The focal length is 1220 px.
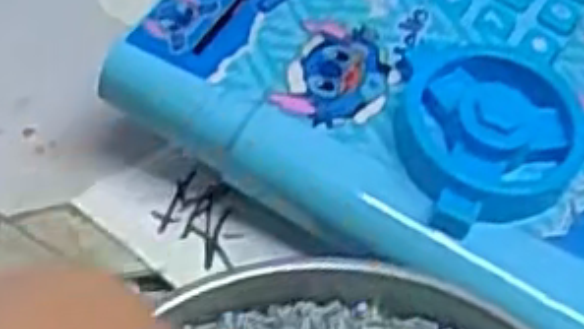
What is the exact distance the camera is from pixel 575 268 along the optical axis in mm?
319

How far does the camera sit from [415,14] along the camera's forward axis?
356 millimetres

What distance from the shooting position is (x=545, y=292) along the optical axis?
1.037ft

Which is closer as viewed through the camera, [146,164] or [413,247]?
[413,247]

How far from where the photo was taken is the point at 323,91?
33.4 centimetres

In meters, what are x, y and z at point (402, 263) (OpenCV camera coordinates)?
(0.028, 0.025, 0.319)

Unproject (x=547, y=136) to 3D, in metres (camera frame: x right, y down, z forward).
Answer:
(0.066, -0.007, 0.325)

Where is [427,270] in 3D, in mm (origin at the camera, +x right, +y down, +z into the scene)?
(34, 27, 318)

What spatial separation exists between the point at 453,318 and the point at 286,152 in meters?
0.06

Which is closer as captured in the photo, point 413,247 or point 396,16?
point 413,247

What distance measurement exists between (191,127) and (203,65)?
1.8 cm

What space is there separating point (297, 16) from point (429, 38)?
0.04m

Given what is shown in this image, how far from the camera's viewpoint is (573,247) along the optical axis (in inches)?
12.62

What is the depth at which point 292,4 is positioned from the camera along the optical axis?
1.152 feet

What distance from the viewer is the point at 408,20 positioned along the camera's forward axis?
0.35 meters

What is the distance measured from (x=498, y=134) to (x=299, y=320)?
0.07m

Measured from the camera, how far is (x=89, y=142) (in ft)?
1.22

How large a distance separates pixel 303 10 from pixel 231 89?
0.119 ft

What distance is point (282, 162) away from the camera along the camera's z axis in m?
0.33

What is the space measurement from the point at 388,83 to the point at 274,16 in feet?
0.13

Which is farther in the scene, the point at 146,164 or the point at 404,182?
the point at 146,164
